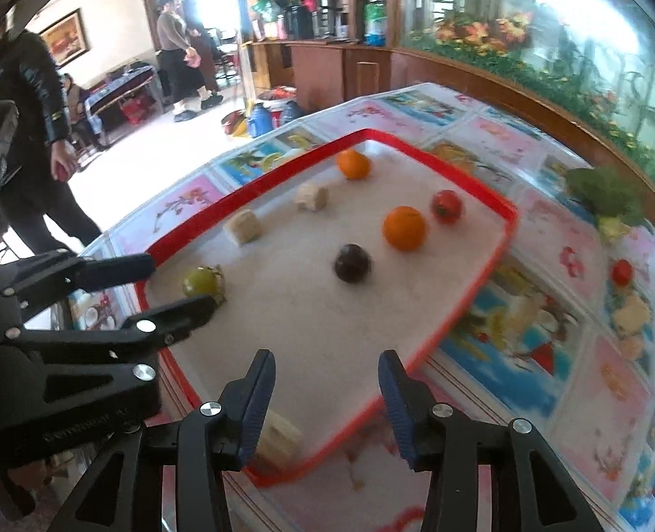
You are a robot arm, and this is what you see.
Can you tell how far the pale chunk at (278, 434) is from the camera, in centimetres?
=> 11.8 cm
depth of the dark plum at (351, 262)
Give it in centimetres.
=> 19.1 cm
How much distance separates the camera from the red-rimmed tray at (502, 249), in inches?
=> 7.3 in
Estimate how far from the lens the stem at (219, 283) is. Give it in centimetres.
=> 19.3 cm
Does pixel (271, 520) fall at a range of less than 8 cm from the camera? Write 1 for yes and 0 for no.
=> 0
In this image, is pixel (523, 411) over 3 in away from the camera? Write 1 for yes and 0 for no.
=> 1
